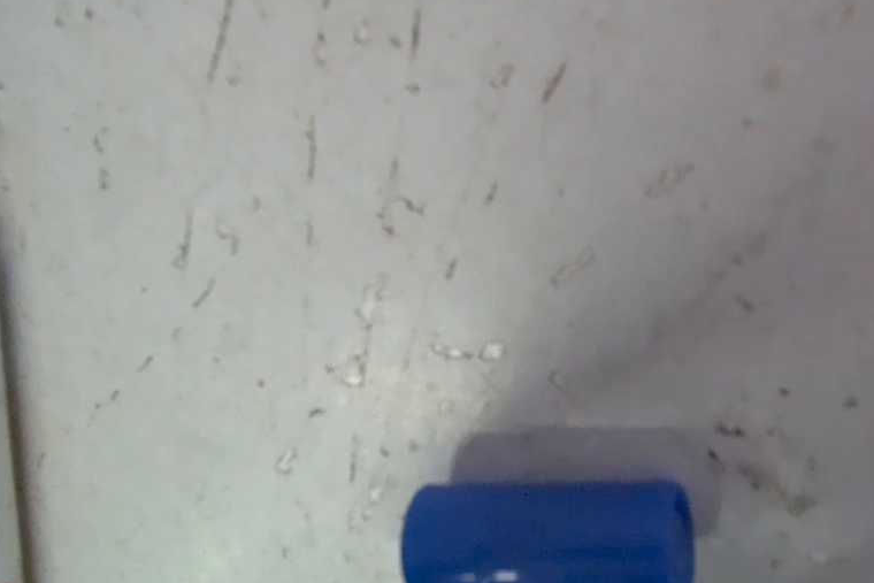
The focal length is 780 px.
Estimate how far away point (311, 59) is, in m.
0.094
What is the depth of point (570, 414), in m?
0.096
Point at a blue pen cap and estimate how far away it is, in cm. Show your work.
Pixel: (500, 543)
Endpoints: (401, 545), (694, 545)
Span in pixels = 694 - 401 = 293 px
True span ≈ 3.5 cm
Distance from the camera = focal length * true span / span in pixels = 780 * 3.5 / 293 = 9.3 cm
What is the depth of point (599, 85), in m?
0.084
